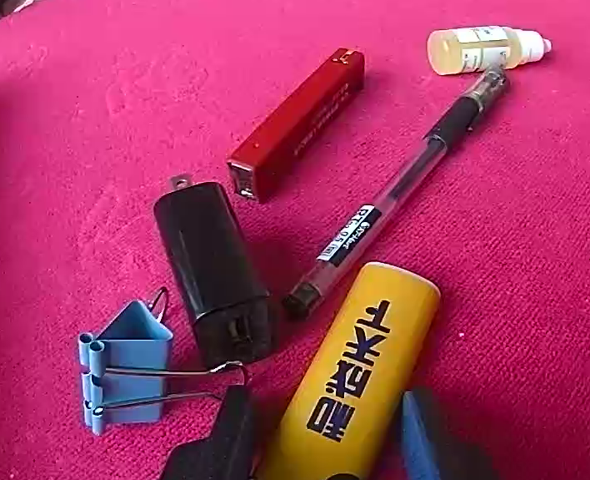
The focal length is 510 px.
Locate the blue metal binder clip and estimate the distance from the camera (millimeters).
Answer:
(125,374), 111 millimeters

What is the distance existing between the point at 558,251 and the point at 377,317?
0.07 metres

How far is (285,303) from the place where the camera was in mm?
141

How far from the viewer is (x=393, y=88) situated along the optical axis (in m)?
0.21

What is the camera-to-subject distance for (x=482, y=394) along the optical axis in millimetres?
122

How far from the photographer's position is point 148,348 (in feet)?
0.36

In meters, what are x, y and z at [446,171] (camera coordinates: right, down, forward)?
(0.053, -0.025, 0.175)

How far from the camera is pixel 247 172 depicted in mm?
161

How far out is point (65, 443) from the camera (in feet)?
0.40

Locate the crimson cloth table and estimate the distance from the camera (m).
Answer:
[583,236], 0.152 m

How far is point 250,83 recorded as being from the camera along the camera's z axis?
218 millimetres

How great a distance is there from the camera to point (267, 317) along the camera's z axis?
0.404 feet

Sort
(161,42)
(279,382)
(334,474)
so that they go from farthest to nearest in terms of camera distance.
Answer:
(161,42) > (279,382) > (334,474)

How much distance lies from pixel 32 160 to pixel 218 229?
0.12m

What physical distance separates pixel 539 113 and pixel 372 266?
4.68 inches

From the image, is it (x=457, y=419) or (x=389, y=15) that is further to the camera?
(x=389, y=15)

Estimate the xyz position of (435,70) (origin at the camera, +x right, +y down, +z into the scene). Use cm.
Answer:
(6.1, -7.6, 21.5)

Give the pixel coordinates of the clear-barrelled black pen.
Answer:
(396, 190)

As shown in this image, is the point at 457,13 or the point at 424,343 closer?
the point at 424,343

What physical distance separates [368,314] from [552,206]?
8.5cm

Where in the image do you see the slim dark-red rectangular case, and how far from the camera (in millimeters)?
(300, 123), 175 millimeters

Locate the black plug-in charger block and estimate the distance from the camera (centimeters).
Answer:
(217, 274), 12.0 centimeters

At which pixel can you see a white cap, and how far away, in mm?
[530, 47], 207 mm
